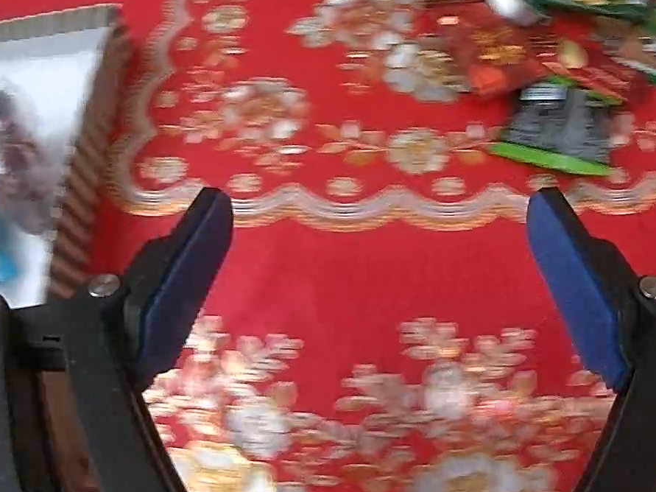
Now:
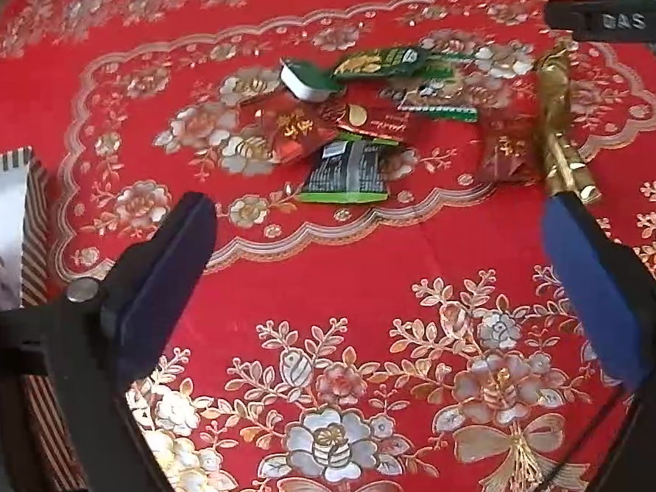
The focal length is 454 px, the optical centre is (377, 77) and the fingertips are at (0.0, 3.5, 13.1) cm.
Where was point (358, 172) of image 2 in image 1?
[580, 129]
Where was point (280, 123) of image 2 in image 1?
[479, 40]
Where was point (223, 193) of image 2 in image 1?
[383, 117]
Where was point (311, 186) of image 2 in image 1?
[512, 135]
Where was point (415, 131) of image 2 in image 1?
[635, 93]
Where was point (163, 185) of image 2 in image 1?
[298, 89]
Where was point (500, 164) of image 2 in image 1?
out of view
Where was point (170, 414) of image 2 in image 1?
[247, 426]
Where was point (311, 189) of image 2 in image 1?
[511, 139]
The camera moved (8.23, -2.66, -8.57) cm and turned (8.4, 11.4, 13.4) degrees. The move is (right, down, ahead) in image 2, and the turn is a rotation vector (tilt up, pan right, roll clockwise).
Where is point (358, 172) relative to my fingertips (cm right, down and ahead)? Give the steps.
In image 1: (580, 129)
Lens distortion: too large to triangulate
Estimated depth ≈ 32.1 cm
Right of the camera = (x - centre x) · depth / focal length = (358 - 377) · 32.1 / 454 = -1.3 cm
Down from the camera = (y - centre y) · depth / focal length = (172 - 77) · 32.1 / 454 = 6.7 cm
From the fingertips = (right, down, depth) - fingertips = (-1.3, 6.7, 32.1) - (0.0, 3.5, 13.1) = (-1.3, 3.2, 19.0) cm
Between the fingers? no
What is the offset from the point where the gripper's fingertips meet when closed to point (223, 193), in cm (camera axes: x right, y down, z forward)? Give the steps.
In image 1: (383, 117)
Lens distortion: too large to triangulate
Estimated depth ≈ 32.4 cm
Right of the camera ≈ -11.8 cm
Down from the camera ≈ 8.8 cm
From the fingertips = (right, down, depth) - fingertips = (-11.8, 8.8, 32.4) - (0.0, 3.5, 13.1) = (-11.8, 5.3, 19.3) cm
Between the fingers? no
